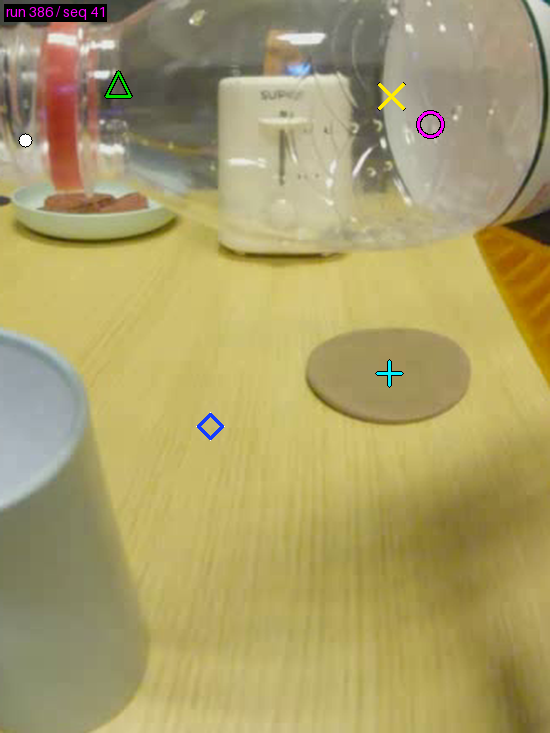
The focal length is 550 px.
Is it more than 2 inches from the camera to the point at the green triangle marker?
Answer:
yes
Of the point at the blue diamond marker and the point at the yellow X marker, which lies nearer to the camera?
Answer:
the point at the yellow X marker
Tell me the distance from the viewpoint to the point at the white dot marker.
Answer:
approximately 3.3 inches
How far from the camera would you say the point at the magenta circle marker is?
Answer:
approximately 3.4 inches
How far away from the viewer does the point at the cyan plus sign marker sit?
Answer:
approximately 13.9 inches
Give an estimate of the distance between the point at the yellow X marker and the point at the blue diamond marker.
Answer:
approximately 10.3 inches
